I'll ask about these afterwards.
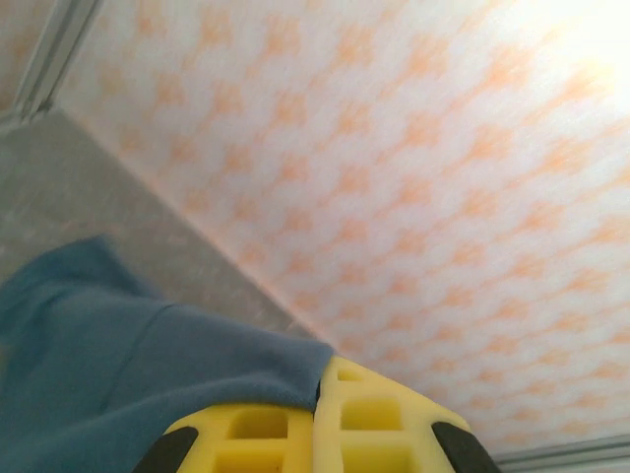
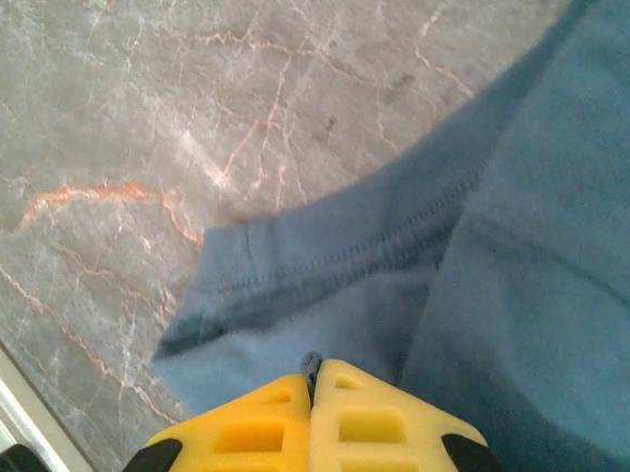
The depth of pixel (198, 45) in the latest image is 13.8cm.
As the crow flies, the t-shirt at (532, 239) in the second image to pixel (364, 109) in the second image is 5.6cm.
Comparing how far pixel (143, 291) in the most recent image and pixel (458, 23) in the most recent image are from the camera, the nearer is pixel (458, 23) in the most recent image.
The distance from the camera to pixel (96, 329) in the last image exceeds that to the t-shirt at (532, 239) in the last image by 7.7cm.
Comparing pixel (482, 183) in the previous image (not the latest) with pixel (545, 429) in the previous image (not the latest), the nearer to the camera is pixel (482, 183) in the previous image (not the latest).
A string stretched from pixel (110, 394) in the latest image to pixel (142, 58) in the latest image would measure 13.5cm.
